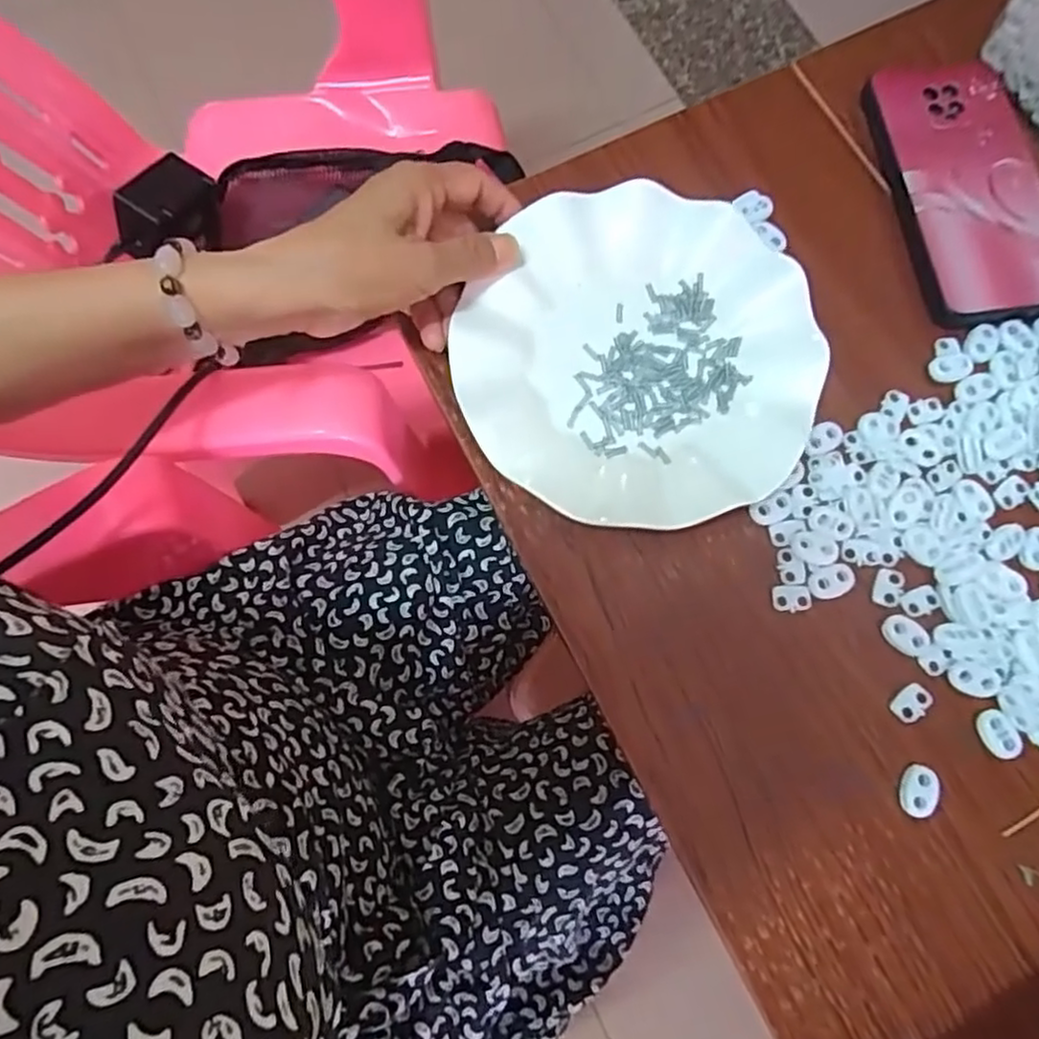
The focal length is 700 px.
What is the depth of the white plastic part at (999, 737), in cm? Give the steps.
Edges: (982, 711), (1014, 759)
True size: about 2.7 cm
Apparent size = sqrt((1014 - 982)^2 + (759 - 711)^2) = 58 px
Depth = focal length * true size / apparent size = 700 * 2.7 / 58 = 32.6 cm
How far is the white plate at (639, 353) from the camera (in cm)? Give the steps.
Edges: (448, 353), (830, 353)
True size: about 19.9 cm
Apparent size = 830 - 448 = 382 px
Depth = focal length * true size / apparent size = 700 * 19.9 / 382 = 36.5 cm
